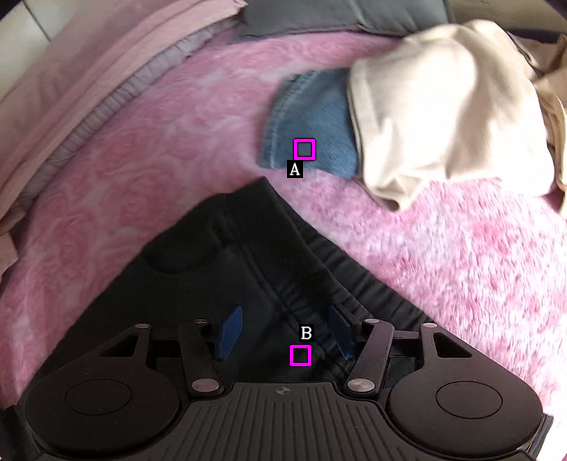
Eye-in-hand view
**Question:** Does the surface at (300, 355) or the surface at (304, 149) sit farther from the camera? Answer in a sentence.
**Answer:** My answer is the surface at (304, 149).

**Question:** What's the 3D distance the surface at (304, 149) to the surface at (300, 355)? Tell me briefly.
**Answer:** Approximately 16.9 centimetres.

